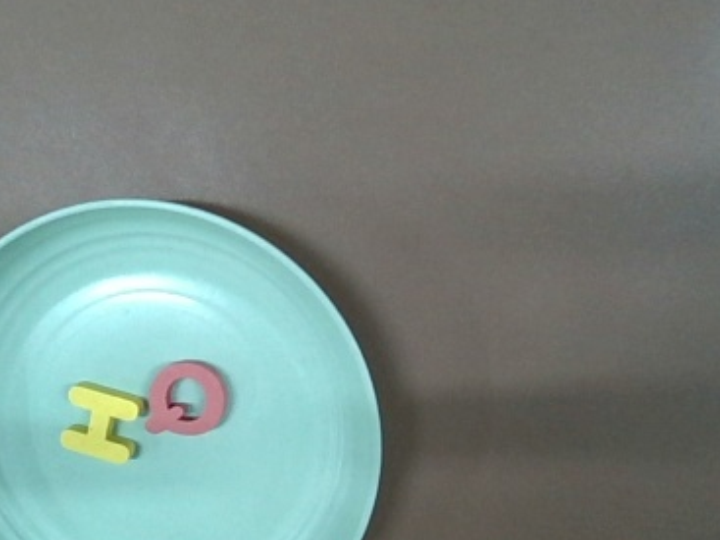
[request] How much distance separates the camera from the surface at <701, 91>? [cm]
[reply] 30.9 centimeters.
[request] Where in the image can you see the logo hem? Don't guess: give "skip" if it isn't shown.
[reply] skip
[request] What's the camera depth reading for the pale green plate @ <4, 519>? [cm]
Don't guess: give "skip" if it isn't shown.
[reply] 32.2 centimeters.
